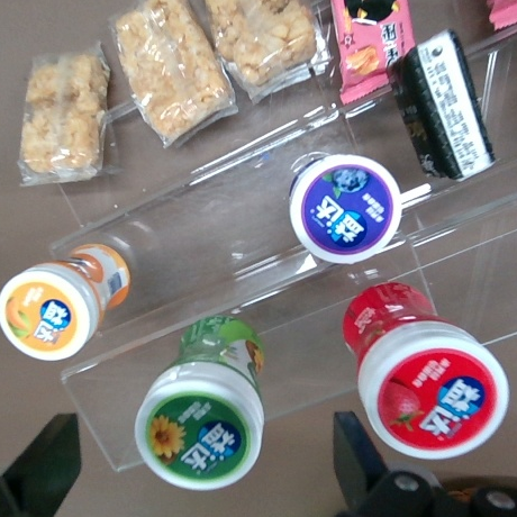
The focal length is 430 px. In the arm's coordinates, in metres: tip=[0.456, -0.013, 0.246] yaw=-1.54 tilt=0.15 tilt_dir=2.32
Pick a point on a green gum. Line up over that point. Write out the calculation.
Green gum: pixel (201, 417)
Going straight down, the gripper lands at: (223, 375)
Offset right in the image ≈ -0.008 m
Offset up in the image ≈ -0.016 m
Image right, in the arm's axes = (cos(yaw), sin(yaw)) = (cos(-1.54), sin(-1.54)) = (0.031, -1.000)
Image up, in the arm's axes = (-sin(yaw), cos(yaw)) = (1.000, 0.031)
Move = offset right * image right + offset up * image up = -0.008 * (0.031, -1.000) + (-0.016) * (1.000, 0.031) = (-0.016, 0.008) m
Goal = tip + move = (0.456, -0.013) + (-0.016, 0.008) = (0.440, -0.005) m
Distance to move = sqrt((-0.016)^2 + 0.008^2) = 0.018 m
Lined up to begin with (within 0.02 m)? 0.018 < 0.02, so yes
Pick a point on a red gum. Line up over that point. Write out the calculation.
Red gum: pixel (424, 374)
Going straight down, the gripper lands at: (223, 375)
Offset right in the image ≈ 0.080 m
Offset up in the image ≈ 0.007 m
Image right, in the arm's axes = (cos(yaw), sin(yaw)) = (cos(-1.54), sin(-1.54)) = (0.031, -1.000)
Image up, in the arm's axes = (-sin(yaw), cos(yaw)) = (1.000, 0.031)
Move = offset right * image right + offset up * image up = 0.080 * (0.031, -1.000) + 0.007 * (1.000, 0.031) = (0.009, -0.080) m
Goal = tip + move = (0.456, -0.013) + (0.009, -0.080) = (0.465, -0.093) m
Distance to move = sqrt(0.009^2 + (-0.080)^2) = 0.081 m
Lined up to begin with (within 0.02 m)? 0.081 >= 0.02, so no
